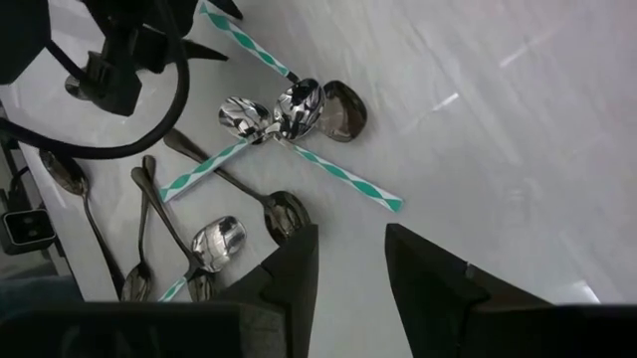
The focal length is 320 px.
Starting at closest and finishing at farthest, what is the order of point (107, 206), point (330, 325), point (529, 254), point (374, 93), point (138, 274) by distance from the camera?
point (529, 254) < point (374, 93) < point (330, 325) < point (138, 274) < point (107, 206)

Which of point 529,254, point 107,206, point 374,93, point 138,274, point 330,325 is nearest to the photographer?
point 529,254

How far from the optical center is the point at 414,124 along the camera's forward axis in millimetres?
239

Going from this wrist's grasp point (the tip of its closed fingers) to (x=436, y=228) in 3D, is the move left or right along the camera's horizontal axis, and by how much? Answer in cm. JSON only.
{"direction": "right", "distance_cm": 7.5}

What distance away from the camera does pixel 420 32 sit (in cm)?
23.5

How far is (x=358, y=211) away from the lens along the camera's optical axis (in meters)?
0.258

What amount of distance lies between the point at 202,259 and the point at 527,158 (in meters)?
0.282

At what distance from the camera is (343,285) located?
0.265 m

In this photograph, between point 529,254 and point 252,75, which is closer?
point 529,254

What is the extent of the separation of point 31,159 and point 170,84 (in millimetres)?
261

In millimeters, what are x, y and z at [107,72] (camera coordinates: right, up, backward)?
(-143, 74, -214)

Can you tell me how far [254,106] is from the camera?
0.921 feet

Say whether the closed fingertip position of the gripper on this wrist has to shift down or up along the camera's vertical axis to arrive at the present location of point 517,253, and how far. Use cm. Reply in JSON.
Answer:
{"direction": "down", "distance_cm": 3.0}

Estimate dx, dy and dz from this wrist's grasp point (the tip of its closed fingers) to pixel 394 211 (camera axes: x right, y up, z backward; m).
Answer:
(0.045, -0.004, -0.131)

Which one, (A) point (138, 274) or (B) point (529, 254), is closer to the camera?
(B) point (529, 254)

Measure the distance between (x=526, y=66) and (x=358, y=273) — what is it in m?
0.190

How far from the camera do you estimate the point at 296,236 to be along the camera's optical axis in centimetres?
9.4

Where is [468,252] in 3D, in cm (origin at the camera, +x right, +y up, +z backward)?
(10.6, -5.1, -22.8)

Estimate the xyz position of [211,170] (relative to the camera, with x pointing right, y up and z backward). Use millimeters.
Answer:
(-101, 10, -299)

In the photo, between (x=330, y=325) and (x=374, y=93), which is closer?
(x=374, y=93)

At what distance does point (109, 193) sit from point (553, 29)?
44.0 cm

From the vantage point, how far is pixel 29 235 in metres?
0.385

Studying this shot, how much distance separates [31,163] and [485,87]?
1.773 ft

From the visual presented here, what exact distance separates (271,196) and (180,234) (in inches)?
4.73

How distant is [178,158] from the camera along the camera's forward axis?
1.071ft

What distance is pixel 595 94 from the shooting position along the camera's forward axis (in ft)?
0.646

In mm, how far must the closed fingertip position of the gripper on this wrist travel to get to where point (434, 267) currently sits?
40
